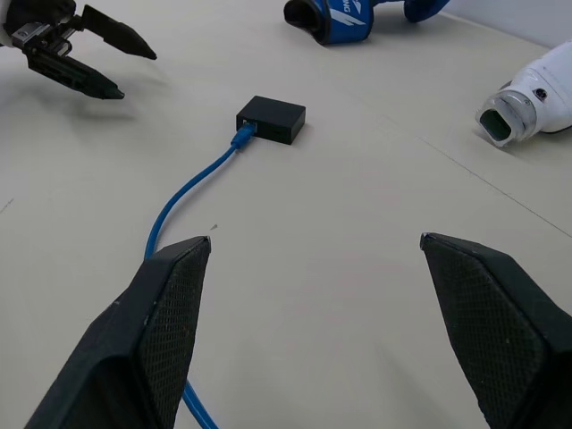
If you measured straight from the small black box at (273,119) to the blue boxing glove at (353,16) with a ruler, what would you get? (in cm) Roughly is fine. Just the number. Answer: 26
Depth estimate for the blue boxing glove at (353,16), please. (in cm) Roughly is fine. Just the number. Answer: 48
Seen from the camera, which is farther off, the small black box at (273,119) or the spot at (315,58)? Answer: spot at (315,58)
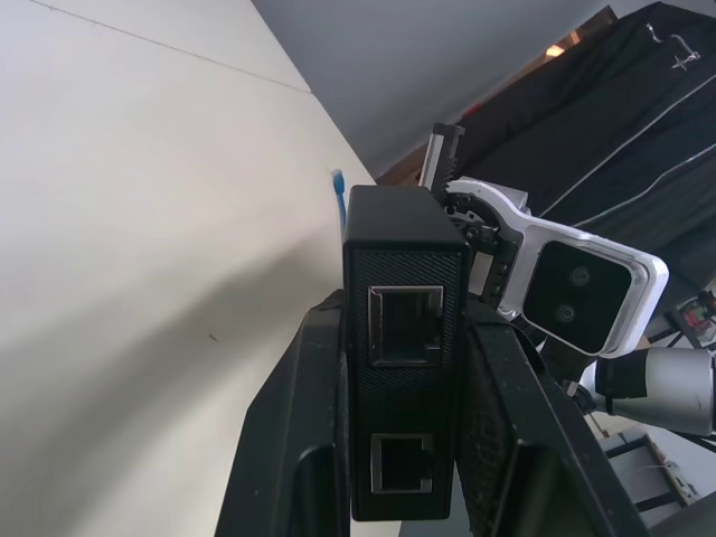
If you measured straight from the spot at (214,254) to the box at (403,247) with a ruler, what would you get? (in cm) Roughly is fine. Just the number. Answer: 22
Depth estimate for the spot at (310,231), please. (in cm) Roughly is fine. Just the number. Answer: 40
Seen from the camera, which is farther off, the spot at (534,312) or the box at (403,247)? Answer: spot at (534,312)
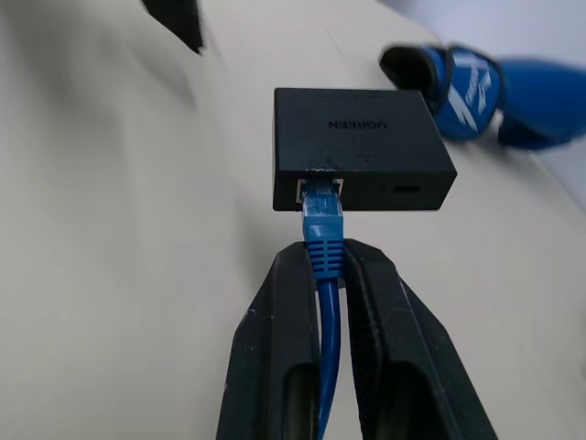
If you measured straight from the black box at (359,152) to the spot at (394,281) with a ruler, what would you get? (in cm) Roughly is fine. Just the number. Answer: 5
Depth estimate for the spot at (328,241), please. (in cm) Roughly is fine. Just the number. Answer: 10
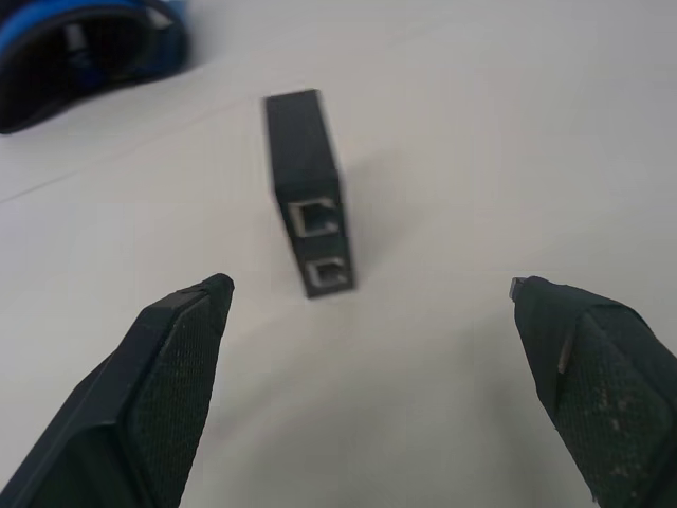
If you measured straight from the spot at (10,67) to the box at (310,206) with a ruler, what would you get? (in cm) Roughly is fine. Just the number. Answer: 23
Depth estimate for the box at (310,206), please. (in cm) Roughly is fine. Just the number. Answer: 12
